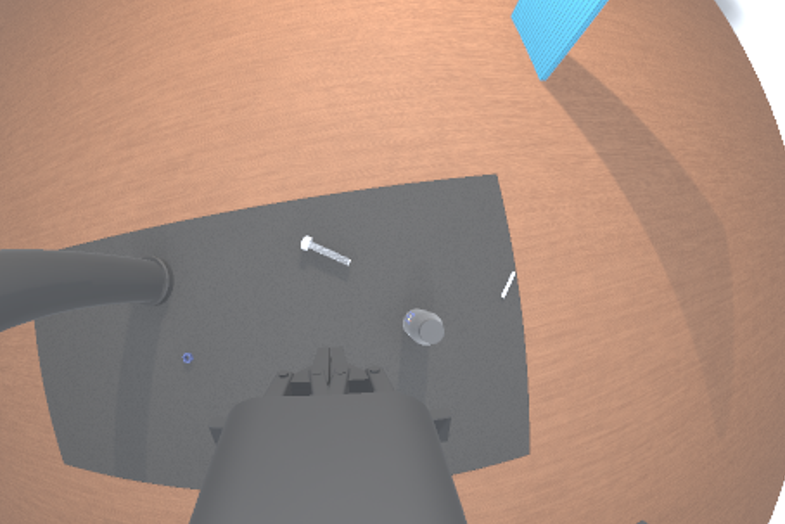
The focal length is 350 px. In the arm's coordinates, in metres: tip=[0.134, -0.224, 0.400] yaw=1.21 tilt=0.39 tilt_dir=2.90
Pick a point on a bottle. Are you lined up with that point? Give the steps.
Bottle: pixel (424, 329)
Going straight down, the gripper lands at: (353, 313)
Gap right in the image ≈ 0.088 m
Gap up in the image ≈ -0.019 m
Image right, in the arm's axes = (cos(yaw), sin(yaw)) = (cos(1.21), sin(1.21)) = (0.353, 0.936)
Image up, in the arm's axes = (-sin(yaw), cos(yaw)) = (-0.936, 0.353)
Move = gap right × image right + gap up × image up = 0.088 × (0.353, 0.936) + (-0.019) × (-0.936, 0.353) = (0.049, 0.076) m
New position = tip + move = (0.134, -0.224) + (0.049, 0.076) = (0.183, -0.148) m
Length of the move = √(0.049² + 0.076²) = 0.090 m
Lined up (within 0.02 m)? 0.090 ≥ 0.02, so no
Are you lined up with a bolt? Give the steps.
Bolt: pixel (320, 249)
Going straight down, the gripper lands at: (353, 313)
Gap right in the image ≈ -0.043 m
Gap up in the image ≈ 0.099 m
Image right, in the arm's axes = (cos(yaw), sin(yaw)) = (cos(1.21), sin(1.21)) = (0.353, 0.936)
Image up, in the arm's axes = (-sin(yaw), cos(yaw)) = (-0.936, 0.353)
Move = gap right × image right + gap up × image up = -0.043 × (0.353, 0.936) + 0.099 × (-0.936, 0.353) = (-0.108, -0.005) m
New position = tip + move = (0.134, -0.224) + (-0.108, -0.005) = (0.026, -0.229) m
Length of the move = √((-0.108)² + (-0.005)²) = 0.108 m
Lined up (within 0.02 m)? 0.108 ≥ 0.02, so no
